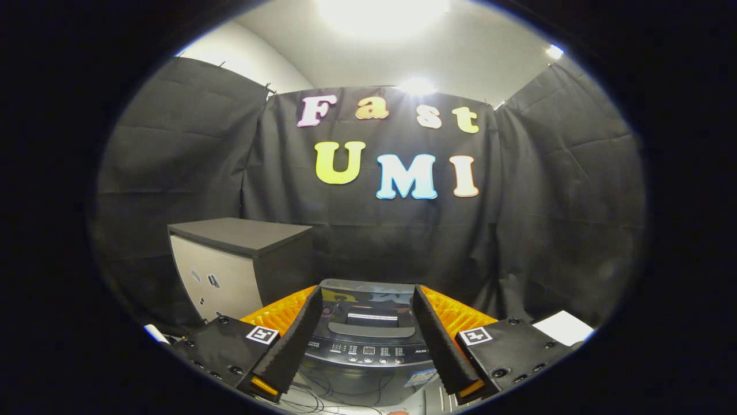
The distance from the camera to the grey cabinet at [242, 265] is 0.258 m.
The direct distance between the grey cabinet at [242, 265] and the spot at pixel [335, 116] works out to 1.147 m.
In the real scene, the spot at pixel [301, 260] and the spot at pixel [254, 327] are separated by 0.408 m, point to point.
